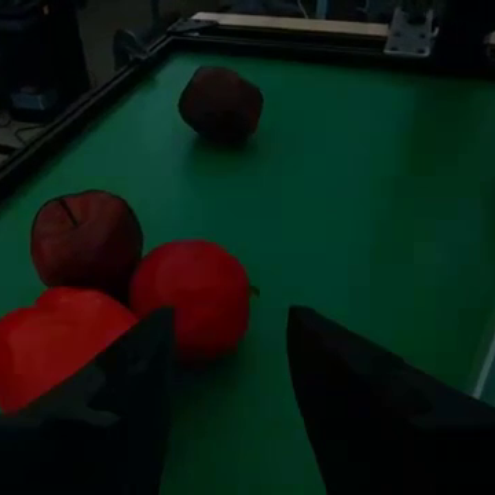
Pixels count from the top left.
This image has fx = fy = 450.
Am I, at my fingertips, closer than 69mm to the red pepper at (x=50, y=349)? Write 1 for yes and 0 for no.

0

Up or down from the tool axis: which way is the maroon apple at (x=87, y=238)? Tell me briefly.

Move down.

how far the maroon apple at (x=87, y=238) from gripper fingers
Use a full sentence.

The gap between the jaw tips and the maroon apple at (x=87, y=238) is about 159mm.

